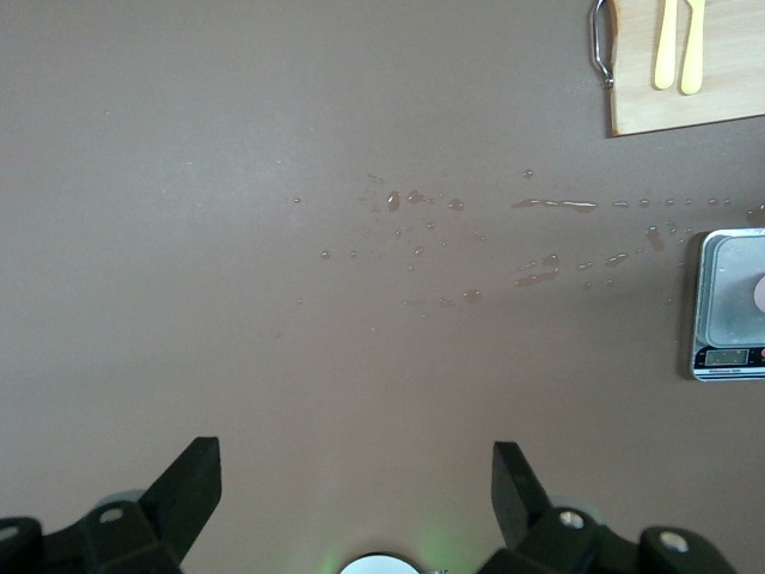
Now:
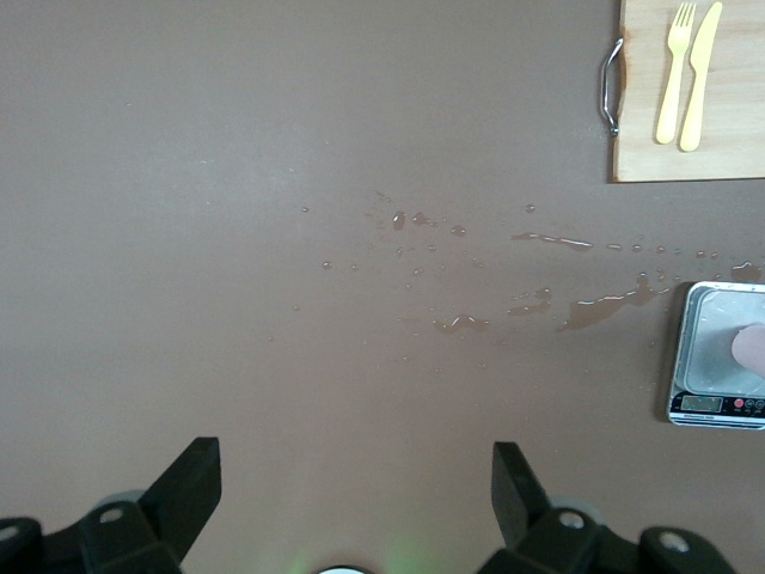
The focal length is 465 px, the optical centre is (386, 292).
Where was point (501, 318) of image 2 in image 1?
[509, 290]
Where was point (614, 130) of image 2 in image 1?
[610, 81]
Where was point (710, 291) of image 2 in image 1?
[726, 239]
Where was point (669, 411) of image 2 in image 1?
[693, 368]
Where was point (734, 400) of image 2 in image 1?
[761, 350]
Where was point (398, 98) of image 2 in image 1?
[379, 74]
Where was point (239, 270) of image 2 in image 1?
[238, 270]
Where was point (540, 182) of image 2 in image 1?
[536, 145]
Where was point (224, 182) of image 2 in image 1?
[212, 181]
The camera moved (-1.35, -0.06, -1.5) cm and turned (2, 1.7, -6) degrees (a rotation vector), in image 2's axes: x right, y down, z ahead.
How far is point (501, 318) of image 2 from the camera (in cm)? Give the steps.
Match in image 1: (509, 290)
Lens distortion: small
Corrected for the turn = (509, 290) rotated by (-2, -1.7, 6) degrees = (493, 318)
Parallax in x = 493 - 501 = -8 px, too small to triangulate
Depth ≈ 64.2 cm
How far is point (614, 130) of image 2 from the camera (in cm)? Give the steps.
Match in image 1: (610, 81)
Lens distortion: small
Corrected for the turn = (610, 81) rotated by (-2, -1.7, 6) degrees = (610, 126)
Parallax in x = 610 - 614 = -4 px, too small to triangulate
Depth ≈ 58.5 cm
